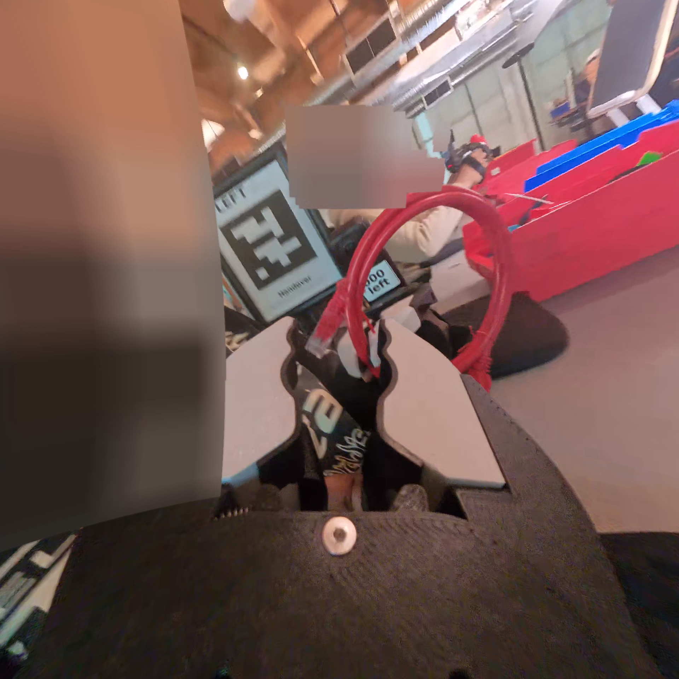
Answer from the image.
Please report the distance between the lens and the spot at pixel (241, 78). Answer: 3.735 meters or so.
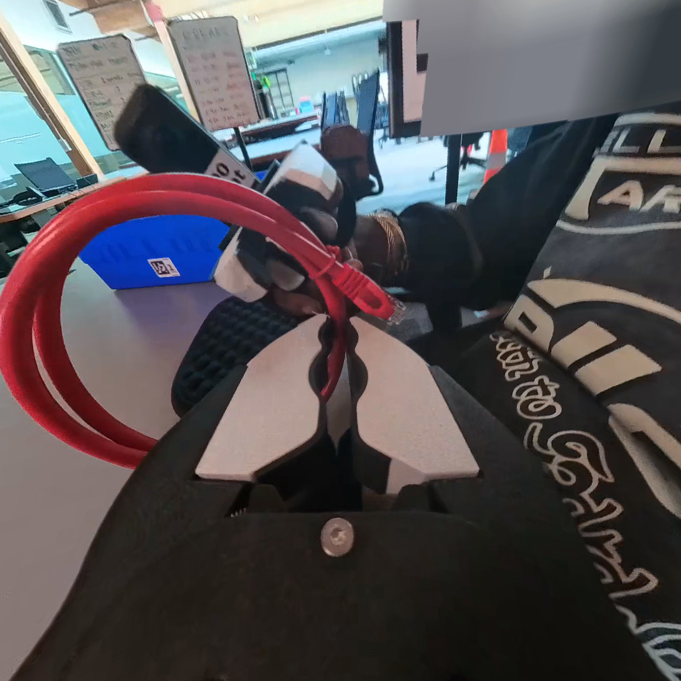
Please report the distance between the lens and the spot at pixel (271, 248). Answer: 0.161 meters or so.
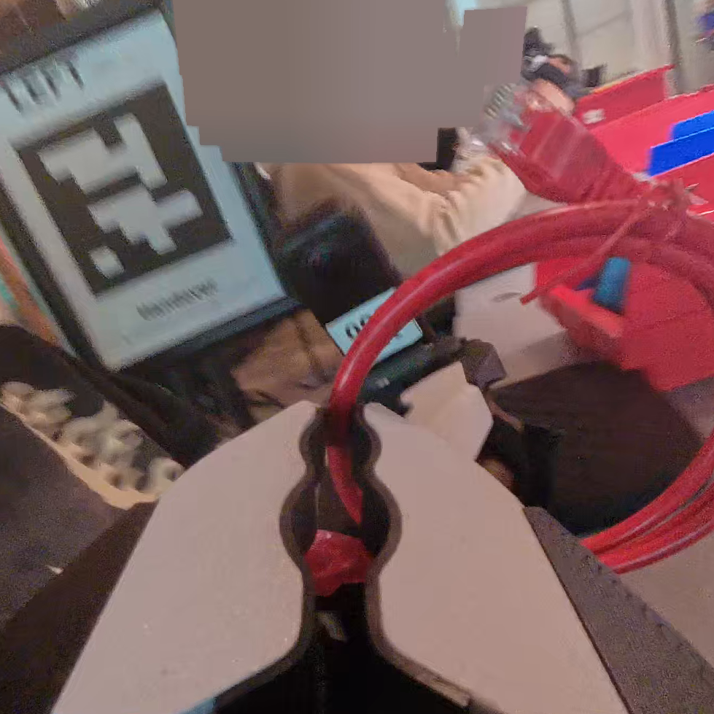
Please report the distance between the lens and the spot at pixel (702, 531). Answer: 0.152 meters or so.
